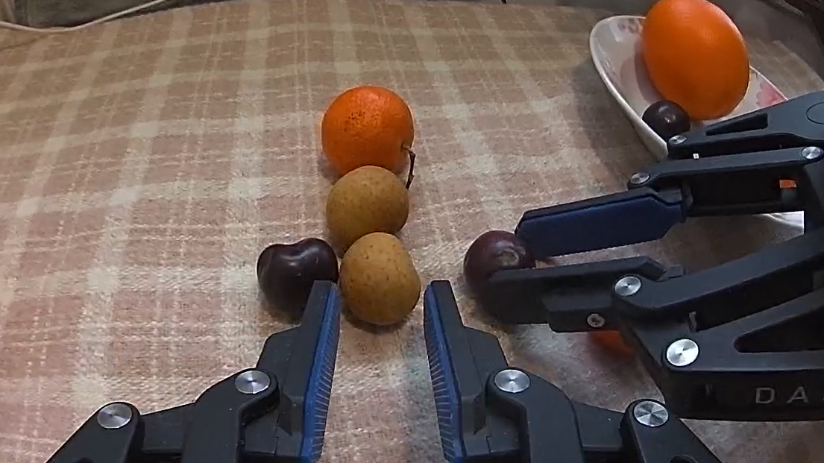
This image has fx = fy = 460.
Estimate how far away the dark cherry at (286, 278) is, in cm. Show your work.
True size ≈ 2.6 cm
Opposite edges: (265, 300), (325, 240)
Size in pixels = √((325 - 265)² + (300 - 240)²) = 85 px
Distance from the camera = focal length × true size / size in pixels = 460 × 2.6 / 85 = 14.1 cm
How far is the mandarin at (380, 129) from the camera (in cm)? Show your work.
True size ≈ 3.5 cm
Opposite edges: (321, 132), (414, 128)
Size in pixels = √((414 - 321)² + (132 - 128)²) = 93 px
Distance from the camera = focal length × true size / size in pixels = 460 × 3.5 / 93 = 17.3 cm
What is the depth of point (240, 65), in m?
0.225
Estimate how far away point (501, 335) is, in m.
0.138
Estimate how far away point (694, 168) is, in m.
0.124
